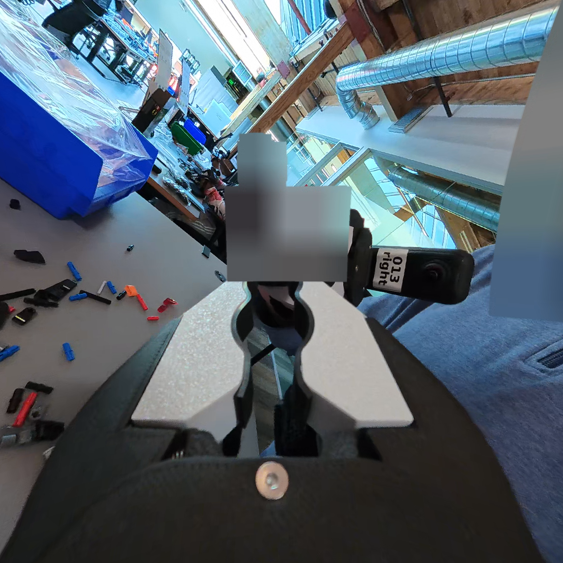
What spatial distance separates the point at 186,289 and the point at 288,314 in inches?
9.02

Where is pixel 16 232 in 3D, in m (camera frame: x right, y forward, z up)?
(-0.269, 0.268, 0.049)

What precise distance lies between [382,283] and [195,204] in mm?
1651

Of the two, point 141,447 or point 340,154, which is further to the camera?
point 340,154

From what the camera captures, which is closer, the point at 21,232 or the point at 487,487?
the point at 487,487

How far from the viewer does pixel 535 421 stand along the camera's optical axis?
0.578 feet

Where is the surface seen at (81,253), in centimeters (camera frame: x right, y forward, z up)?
(-23.9, 31.7, 3.2)

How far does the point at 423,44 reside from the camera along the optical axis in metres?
2.295

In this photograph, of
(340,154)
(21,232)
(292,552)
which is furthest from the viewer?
(340,154)

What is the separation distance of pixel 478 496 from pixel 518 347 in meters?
0.230

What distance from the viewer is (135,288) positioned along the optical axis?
13.29 inches

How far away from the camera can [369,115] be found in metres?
4.359

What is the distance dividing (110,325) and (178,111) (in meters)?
2.874

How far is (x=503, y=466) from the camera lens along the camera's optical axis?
172 mm

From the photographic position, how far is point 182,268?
48.1 cm

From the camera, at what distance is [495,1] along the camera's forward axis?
245.5 centimetres

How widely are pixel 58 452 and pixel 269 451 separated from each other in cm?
36.4

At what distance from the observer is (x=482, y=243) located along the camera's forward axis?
3901mm

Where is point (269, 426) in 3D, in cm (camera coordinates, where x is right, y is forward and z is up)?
(-9.6, 196.8, -108.8)

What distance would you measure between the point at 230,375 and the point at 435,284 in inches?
8.27

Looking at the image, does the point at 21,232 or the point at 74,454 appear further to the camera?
the point at 21,232

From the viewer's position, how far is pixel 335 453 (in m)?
0.055

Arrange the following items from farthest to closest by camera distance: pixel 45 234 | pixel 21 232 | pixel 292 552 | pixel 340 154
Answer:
pixel 340 154, pixel 45 234, pixel 21 232, pixel 292 552
